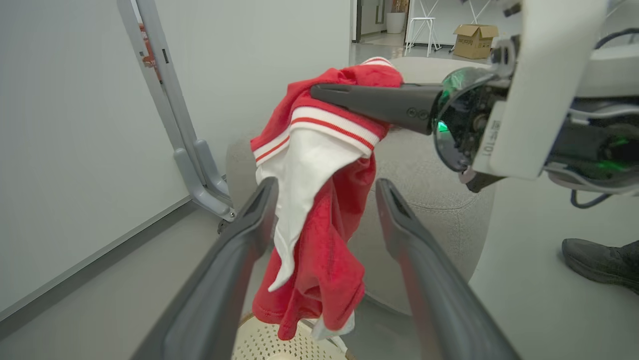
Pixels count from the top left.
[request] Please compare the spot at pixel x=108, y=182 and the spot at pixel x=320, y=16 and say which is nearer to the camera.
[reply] spot at pixel x=108, y=182
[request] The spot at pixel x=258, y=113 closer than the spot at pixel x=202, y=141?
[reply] no
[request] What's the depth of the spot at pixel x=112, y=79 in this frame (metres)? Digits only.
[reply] 0.559
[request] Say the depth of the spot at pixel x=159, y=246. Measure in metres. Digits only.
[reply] 0.762
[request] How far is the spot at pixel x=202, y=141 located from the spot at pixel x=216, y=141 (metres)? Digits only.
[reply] 0.058
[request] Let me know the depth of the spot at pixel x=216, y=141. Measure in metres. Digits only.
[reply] 0.848
